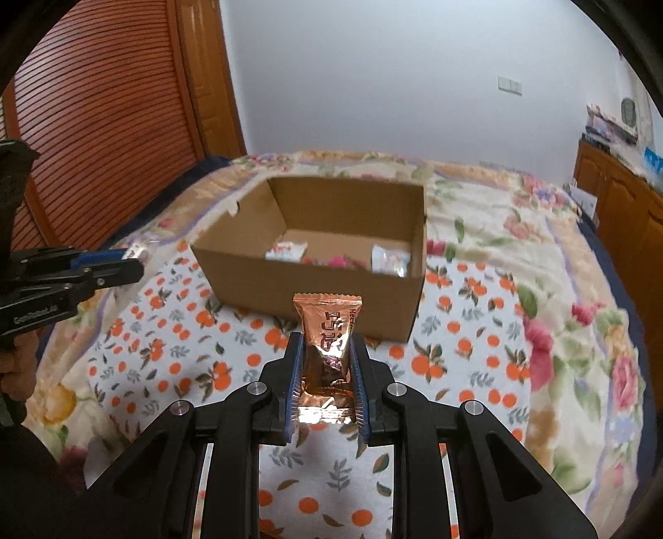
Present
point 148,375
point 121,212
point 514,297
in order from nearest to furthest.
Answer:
point 148,375, point 514,297, point 121,212

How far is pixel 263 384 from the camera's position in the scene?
80mm

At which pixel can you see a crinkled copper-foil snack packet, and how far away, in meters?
(327, 332), 0.121 meters

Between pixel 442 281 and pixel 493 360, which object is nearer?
pixel 493 360

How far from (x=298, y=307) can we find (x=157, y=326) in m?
0.384

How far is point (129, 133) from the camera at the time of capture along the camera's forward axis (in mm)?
567

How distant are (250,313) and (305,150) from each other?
1726 mm

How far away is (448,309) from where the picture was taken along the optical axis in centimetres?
35.2

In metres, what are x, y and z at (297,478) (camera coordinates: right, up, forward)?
(-0.029, -0.217, 0.206)

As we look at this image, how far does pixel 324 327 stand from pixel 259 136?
210.5cm

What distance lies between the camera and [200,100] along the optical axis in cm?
130.5

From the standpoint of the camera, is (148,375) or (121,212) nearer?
(148,375)

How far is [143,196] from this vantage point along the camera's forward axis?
2.300ft

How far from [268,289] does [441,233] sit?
0.413 meters

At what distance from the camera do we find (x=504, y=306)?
336 mm

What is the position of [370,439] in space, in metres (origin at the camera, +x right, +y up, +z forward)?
(0.014, -0.051, 0.066)

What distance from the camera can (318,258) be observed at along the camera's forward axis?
1.544 feet

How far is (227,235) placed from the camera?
0.394 metres
